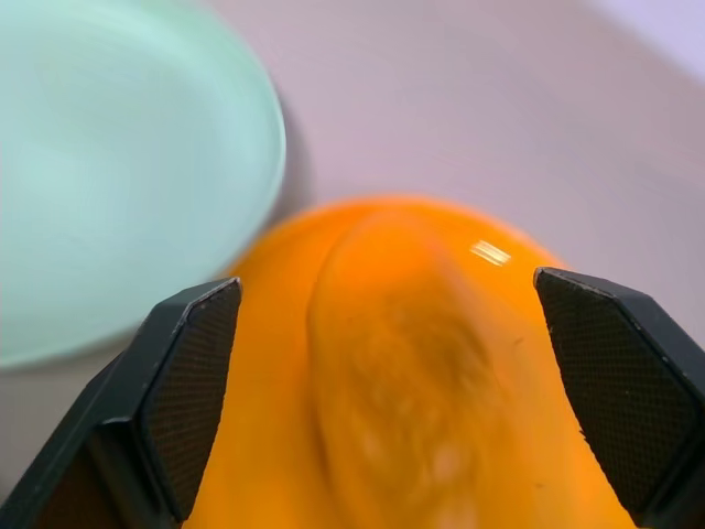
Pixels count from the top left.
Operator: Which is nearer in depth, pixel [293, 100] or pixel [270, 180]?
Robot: pixel [270, 180]
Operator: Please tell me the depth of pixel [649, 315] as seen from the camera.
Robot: 7.2 cm
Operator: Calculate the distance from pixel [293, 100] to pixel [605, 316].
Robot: 19.2 cm
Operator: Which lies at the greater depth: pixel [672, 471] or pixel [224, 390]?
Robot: pixel [224, 390]
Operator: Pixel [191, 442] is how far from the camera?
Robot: 7.1 cm
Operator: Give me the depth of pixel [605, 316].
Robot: 7.6 cm
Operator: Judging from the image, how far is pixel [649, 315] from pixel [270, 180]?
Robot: 14.5 cm
